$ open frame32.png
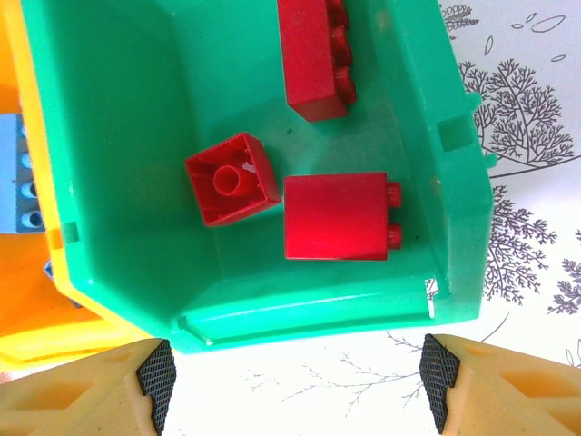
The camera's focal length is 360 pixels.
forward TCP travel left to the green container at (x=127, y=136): 6.6 centimeters.
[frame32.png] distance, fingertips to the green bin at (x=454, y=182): 5.8 centimeters.
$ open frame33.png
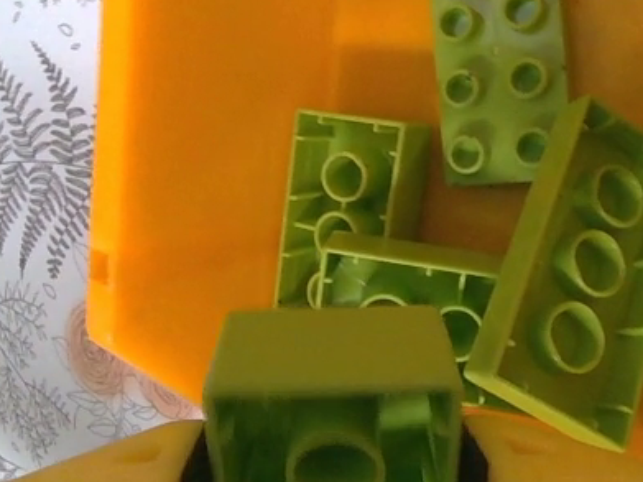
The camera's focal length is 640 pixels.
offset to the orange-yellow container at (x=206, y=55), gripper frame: Left 2.8 centimeters, up 4.0 centimeters, forward 8.0 centimeters.
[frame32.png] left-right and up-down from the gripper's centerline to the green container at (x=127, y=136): Left 6.4 centimeters, up 4.3 centimeters.
